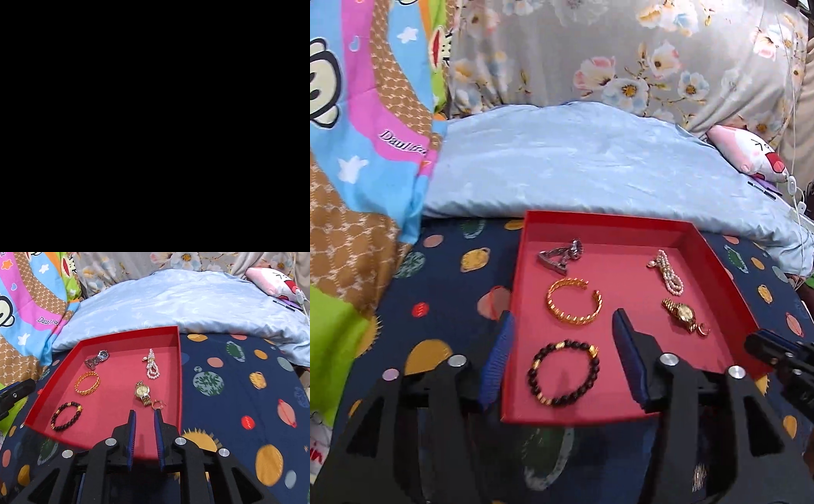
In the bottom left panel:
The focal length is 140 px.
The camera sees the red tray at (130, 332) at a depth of 0.288 m.
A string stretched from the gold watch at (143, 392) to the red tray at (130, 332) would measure 0.146 m.
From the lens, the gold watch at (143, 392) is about 0.209 m away.
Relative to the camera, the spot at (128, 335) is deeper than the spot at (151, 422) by 0.106 m.
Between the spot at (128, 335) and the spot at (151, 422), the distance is 0.193 m.
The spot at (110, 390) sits 0.242 m from the camera.
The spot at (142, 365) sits 0.276 m from the camera.
